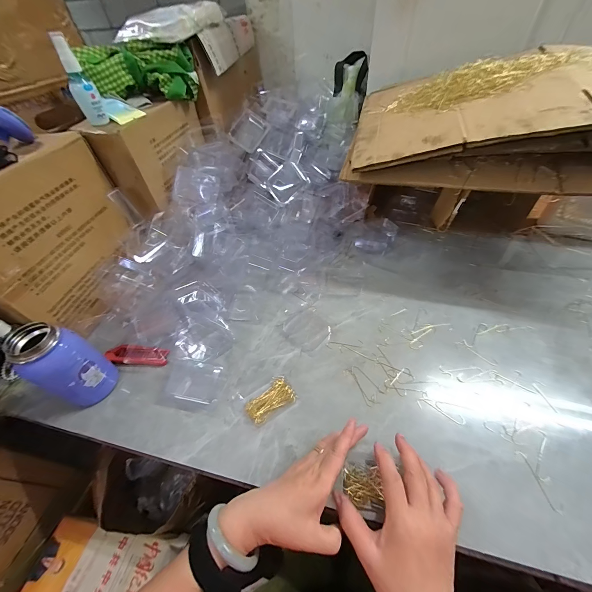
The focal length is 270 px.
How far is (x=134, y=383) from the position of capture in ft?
1.486

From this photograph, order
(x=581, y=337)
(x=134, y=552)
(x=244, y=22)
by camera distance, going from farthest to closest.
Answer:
(x=244, y=22) > (x=134, y=552) > (x=581, y=337)

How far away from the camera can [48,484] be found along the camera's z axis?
561mm

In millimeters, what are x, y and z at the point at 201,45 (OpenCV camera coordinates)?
(-209, -553, 595)

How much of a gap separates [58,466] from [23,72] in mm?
815

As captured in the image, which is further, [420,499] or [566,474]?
[566,474]

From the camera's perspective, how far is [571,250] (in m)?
0.586

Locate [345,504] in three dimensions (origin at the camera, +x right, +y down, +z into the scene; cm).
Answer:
(5.5, 22.9, 29.7)

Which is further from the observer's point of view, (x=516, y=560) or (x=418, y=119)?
(x=418, y=119)

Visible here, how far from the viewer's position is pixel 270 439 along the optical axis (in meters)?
0.377

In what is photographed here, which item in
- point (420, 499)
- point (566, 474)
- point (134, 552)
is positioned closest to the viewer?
point (420, 499)

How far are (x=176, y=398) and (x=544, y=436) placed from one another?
52.6 cm

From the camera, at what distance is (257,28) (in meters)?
0.810

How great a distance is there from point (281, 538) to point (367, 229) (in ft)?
1.959

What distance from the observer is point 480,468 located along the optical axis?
0.339 m

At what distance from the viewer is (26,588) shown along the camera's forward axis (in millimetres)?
500

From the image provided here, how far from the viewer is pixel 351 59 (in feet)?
2.590

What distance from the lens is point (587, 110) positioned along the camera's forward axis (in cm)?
36.8

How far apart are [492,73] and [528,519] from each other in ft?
2.292

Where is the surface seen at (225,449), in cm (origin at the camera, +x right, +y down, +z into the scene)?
(-9.8, 21.2, 37.6)

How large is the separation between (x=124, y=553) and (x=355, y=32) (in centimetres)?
134.2

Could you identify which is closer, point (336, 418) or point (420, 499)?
point (420, 499)

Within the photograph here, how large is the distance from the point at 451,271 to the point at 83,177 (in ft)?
2.411
